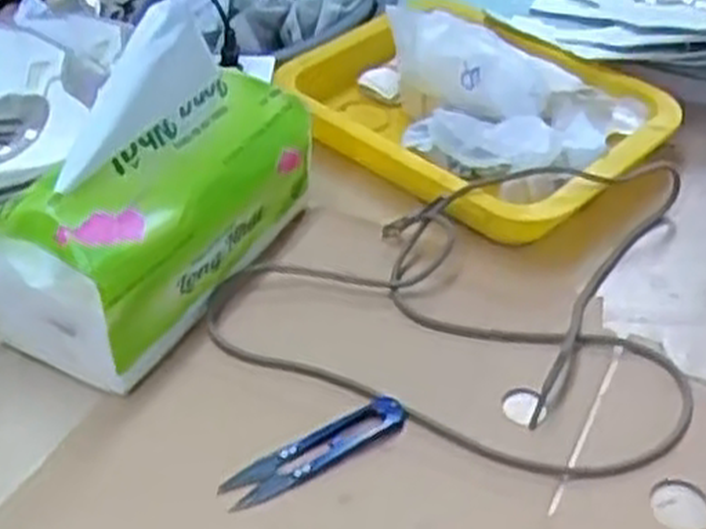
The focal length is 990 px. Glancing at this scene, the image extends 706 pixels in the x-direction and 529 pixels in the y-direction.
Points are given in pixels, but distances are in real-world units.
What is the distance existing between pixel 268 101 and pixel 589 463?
282 mm

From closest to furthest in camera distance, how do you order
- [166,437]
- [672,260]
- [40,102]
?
[166,437], [672,260], [40,102]

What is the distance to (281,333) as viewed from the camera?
573 millimetres

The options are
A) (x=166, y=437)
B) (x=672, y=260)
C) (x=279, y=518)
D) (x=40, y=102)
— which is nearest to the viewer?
(x=279, y=518)

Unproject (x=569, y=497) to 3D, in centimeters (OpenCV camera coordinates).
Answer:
(10.7, 11.5, 49.4)

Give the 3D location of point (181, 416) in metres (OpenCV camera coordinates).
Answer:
(-0.092, 0.081, 0.543)

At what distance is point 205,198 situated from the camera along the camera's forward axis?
0.55 metres

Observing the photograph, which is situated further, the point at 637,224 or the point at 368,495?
the point at 637,224

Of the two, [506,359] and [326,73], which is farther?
[326,73]

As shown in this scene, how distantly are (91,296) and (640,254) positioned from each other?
343 mm

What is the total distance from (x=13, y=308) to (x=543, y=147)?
0.33 meters

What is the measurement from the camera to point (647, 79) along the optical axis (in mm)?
726

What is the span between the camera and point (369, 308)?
59.1cm

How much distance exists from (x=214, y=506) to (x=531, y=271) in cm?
24.9

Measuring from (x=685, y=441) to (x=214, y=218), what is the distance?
28.3 cm

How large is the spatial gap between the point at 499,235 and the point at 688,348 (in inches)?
5.37

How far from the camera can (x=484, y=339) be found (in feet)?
1.88

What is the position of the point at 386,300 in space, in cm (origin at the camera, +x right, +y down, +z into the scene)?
(2.0, 2.1, 59.4)

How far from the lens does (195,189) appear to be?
550 millimetres

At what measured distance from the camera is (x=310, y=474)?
503 millimetres

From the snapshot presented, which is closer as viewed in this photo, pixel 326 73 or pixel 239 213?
pixel 239 213

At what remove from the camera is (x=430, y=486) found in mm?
496

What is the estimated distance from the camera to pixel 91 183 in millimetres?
516
